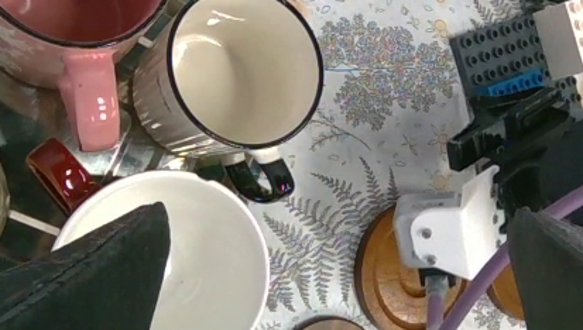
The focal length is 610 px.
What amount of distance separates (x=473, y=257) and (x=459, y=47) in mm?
213

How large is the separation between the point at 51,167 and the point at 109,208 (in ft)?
0.11

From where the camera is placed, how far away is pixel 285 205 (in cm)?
43.3

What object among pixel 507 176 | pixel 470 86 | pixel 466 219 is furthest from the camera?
pixel 470 86

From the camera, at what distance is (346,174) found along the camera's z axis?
0.45m

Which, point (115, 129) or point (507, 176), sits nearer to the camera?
point (115, 129)

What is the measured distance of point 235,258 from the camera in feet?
1.14

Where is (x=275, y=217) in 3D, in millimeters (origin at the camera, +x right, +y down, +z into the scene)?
(-10, 37, 430)

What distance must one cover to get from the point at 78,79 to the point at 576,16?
416 mm

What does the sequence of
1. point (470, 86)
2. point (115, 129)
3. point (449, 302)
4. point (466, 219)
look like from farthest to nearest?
point (470, 86), point (449, 302), point (466, 219), point (115, 129)

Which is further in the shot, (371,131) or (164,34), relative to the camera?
(371,131)

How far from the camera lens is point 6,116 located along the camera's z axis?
0.36 meters

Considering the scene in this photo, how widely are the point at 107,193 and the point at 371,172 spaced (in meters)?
0.22

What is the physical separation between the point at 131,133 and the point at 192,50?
6.6cm

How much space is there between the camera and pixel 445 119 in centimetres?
49.6

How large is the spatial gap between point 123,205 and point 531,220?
0.23 meters

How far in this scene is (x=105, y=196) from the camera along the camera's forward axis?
305 millimetres

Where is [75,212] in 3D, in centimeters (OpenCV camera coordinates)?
(-10.1, 2.2, 29.8)

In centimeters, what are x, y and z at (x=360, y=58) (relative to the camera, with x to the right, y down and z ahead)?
(5.4, -8.3, 46.6)

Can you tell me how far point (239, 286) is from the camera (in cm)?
34.3

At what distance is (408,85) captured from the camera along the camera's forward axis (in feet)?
1.58

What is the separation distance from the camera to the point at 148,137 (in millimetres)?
395

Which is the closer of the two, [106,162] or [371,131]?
[106,162]
